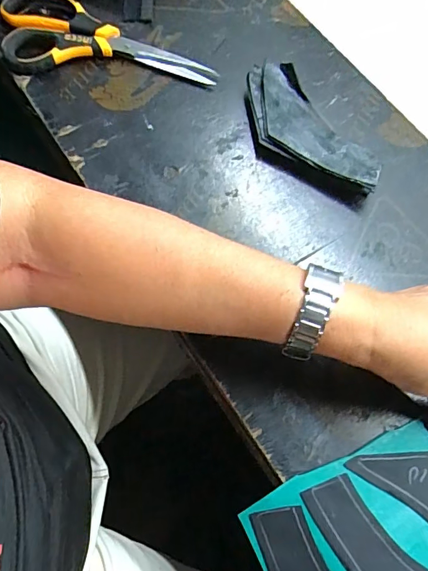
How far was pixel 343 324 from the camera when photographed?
0.234 m

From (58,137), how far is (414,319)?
0.320 m

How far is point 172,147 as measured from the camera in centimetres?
37.8

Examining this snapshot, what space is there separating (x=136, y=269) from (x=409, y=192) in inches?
9.83

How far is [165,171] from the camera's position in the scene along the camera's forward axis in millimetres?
369

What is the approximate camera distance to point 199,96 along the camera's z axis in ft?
1.296

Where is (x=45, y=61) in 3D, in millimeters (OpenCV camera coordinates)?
(-151, -200, 398)

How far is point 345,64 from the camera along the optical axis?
1.324 feet

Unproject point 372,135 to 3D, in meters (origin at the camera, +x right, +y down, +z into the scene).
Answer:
(0.139, -0.131, 0.378)

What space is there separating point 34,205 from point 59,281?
44 millimetres

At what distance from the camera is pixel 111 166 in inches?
14.65

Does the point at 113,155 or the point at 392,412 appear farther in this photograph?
the point at 113,155

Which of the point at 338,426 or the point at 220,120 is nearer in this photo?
the point at 338,426

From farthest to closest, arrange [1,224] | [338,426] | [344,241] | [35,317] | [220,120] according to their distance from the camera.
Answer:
[35,317]
[220,120]
[344,241]
[338,426]
[1,224]

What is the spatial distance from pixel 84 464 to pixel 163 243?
0.228 meters

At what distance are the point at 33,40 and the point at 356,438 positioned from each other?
43.4 centimetres

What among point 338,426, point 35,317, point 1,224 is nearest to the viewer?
point 1,224

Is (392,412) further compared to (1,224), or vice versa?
(392,412)

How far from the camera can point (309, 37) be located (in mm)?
412

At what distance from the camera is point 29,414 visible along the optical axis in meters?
0.343

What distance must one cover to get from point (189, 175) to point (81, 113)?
0.113 meters

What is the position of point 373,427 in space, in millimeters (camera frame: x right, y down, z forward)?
(113, 101, 293)

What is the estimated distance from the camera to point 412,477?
276 millimetres
